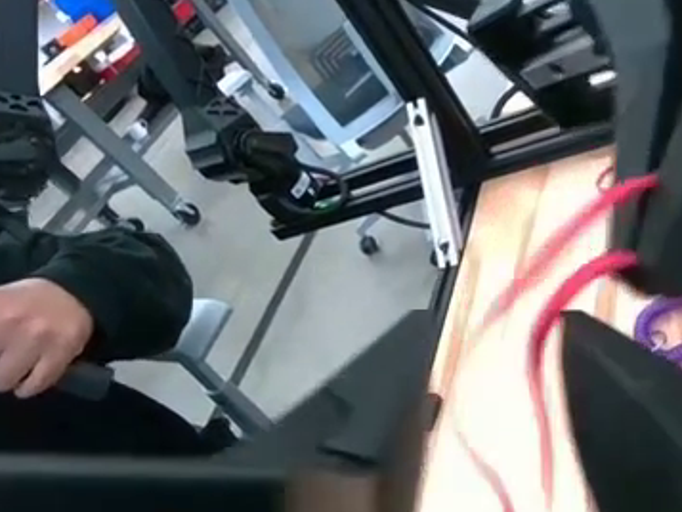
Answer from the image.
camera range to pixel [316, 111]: 1.78 m
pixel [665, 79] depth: 0.12 m
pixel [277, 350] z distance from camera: 2.22 m
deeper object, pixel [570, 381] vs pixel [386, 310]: pixel [386, 310]
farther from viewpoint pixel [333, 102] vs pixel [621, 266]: pixel [333, 102]
